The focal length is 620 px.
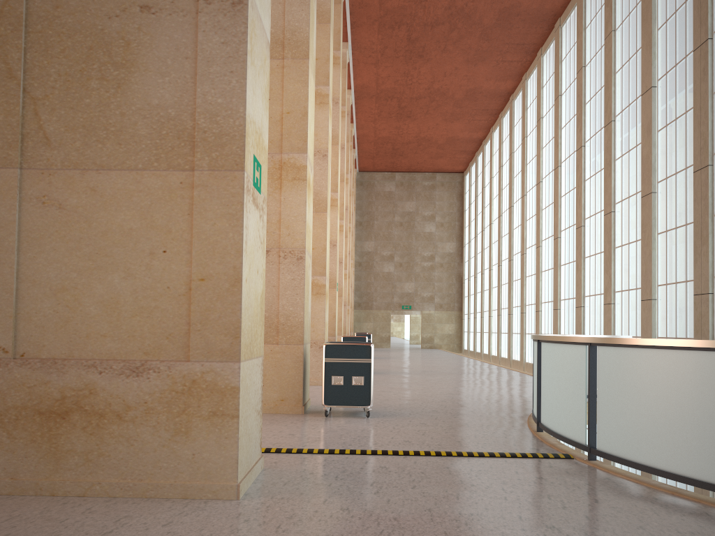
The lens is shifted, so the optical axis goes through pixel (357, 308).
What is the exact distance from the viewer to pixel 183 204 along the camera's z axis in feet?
22.0

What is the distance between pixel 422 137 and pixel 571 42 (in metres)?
21.2

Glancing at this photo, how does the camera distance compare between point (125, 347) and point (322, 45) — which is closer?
point (125, 347)

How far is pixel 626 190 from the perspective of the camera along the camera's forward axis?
22.5 metres

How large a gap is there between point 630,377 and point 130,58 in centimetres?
708

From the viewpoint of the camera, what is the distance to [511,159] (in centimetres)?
4033

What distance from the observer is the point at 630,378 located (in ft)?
26.0

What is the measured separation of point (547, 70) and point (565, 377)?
27830 mm

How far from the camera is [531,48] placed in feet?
111

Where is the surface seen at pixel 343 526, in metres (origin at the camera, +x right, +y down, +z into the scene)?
(-0.13, 2.02, 5.72)

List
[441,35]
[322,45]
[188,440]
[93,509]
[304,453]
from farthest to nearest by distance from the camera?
1. [441,35]
2. [322,45]
3. [304,453]
4. [188,440]
5. [93,509]

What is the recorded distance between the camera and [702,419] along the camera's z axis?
6.86 m

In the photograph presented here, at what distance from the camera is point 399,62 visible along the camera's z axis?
3587 centimetres

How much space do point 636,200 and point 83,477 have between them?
67.1 ft

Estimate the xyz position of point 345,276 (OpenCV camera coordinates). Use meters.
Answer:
(-0.78, -2.04, 39.69)

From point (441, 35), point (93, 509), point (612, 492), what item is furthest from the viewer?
point (441, 35)

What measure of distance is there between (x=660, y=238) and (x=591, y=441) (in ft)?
44.3

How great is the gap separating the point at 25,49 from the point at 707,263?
54.6 feet

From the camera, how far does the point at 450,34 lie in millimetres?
32373

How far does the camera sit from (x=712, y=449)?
6.74 metres

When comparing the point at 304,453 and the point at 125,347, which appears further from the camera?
the point at 304,453

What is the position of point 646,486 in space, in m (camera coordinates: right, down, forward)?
(3.46, 2.13, 7.39)

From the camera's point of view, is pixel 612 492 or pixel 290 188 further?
pixel 290 188
